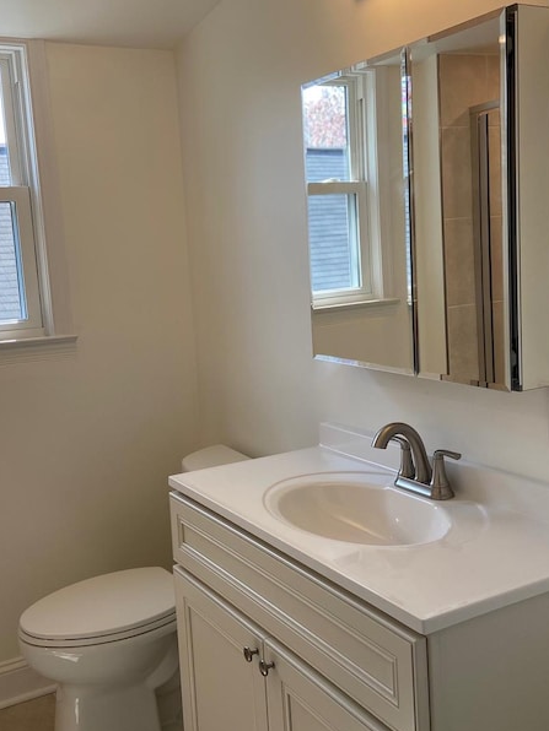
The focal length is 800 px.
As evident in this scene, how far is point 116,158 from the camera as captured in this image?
2738mm

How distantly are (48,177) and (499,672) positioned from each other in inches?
81.1

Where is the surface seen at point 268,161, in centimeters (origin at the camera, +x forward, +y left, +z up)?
(230, 2, 59)

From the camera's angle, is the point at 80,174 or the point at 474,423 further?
the point at 80,174

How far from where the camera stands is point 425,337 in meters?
1.74

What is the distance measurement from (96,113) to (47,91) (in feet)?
0.58

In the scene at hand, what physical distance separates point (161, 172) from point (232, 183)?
1.41 ft

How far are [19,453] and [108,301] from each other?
60 centimetres

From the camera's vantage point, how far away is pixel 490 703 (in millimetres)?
1276

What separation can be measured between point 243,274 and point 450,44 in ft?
3.68

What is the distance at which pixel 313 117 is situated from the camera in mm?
2022

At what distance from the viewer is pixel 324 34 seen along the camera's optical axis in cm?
200

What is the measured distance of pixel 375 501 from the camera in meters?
1.84

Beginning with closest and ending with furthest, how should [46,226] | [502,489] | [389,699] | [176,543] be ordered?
1. [389,699]
2. [502,489]
3. [176,543]
4. [46,226]

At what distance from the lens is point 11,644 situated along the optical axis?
2.73 meters

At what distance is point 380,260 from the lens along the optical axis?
1.85 meters

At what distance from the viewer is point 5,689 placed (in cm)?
271

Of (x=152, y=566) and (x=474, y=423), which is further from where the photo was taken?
(x=152, y=566)

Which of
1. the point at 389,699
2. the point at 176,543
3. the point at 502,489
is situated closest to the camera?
the point at 389,699

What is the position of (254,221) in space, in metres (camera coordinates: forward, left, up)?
(2.42, 0.06, 0.44)

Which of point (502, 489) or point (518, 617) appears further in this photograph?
point (502, 489)

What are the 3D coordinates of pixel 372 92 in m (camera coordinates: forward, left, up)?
(1.80, -0.22, 0.62)

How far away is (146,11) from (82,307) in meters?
0.98
